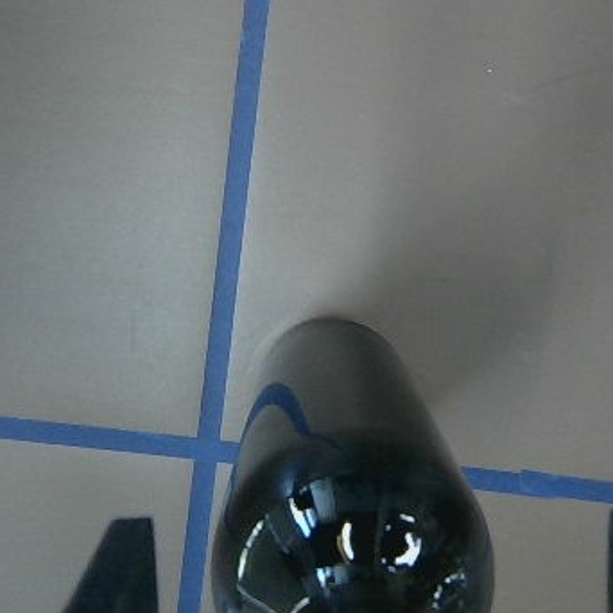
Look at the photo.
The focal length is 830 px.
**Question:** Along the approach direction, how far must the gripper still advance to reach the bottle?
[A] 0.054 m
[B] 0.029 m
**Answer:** B

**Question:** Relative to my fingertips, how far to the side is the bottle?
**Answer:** left 0.004 m

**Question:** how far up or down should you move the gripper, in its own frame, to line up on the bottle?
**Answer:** down 0.016 m

